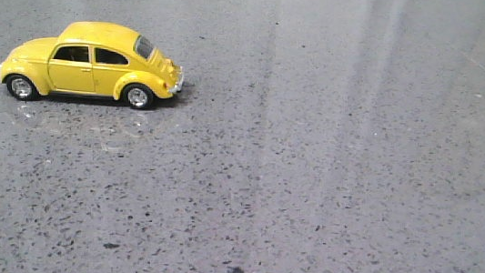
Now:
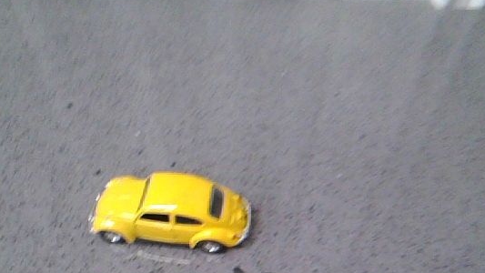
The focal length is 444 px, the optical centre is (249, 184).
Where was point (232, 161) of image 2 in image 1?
[167, 55]
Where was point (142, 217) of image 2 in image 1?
[57, 53]
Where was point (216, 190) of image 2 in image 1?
[144, 38]
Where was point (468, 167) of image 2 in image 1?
[409, 65]
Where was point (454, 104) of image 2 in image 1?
[391, 32]
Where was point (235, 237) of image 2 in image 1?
[165, 85]
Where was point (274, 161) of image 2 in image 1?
[213, 56]
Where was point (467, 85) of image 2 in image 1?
[401, 23]
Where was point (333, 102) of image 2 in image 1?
[274, 27]
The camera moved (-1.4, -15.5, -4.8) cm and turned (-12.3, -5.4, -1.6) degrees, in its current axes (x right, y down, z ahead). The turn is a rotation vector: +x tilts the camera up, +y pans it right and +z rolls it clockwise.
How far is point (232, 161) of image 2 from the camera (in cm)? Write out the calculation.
Match in image 1: (167, 55)
Lens distortion: small
With the camera's turn undone = (167, 55) rotated by (12.3, 5.4, 1.6) degrees = (210, -56)
Disparity in y = -56 - 161 = -217 px
Pixels from centre = -56 - 184 = -240 px
Depth = (focal length * move down - pixels from centre * move ahead) / disparity = (444 * (-15.5) - (-240) * (-4.8)) / (-217) = (-6882 - 1152) / (-217) = -8034 / (-217) = 37.0 cm
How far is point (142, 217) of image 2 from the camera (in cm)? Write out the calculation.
Match in image 1: (57, 53)
Lens distortion: small
With the camera's turn undone = (57, 53) rotated by (12.3, 5.4, 1.6) degrees = (95, -57)
Disparity in y = -57 - 217 = -274 px
Pixels from centre = -57 - 184 = -241 px
Depth = (focal length * move down - pixels from centre * move ahead) / disparity = (444 * (-15.5) - (-241) * (-4.8)) / (-274) = (-6882 - 1156.8) / (-274) = -8038.8 / (-274) = 29.3 cm
